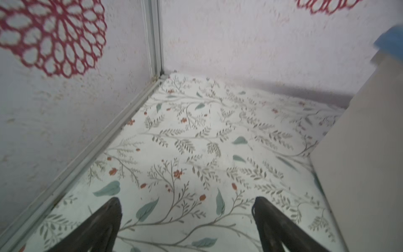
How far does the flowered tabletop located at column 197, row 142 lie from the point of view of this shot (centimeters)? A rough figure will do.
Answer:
Around 26 centimeters.
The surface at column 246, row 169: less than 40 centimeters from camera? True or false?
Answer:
True
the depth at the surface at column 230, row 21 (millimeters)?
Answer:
About 360 millimeters.
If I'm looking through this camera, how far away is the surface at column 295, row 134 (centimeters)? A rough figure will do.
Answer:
Around 29 centimeters.
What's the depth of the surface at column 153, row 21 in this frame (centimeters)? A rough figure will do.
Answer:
Roughly 39 centimeters from the viewpoint.
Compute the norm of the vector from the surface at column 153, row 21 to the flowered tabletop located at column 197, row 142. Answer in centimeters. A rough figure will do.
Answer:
Approximately 35 centimeters.
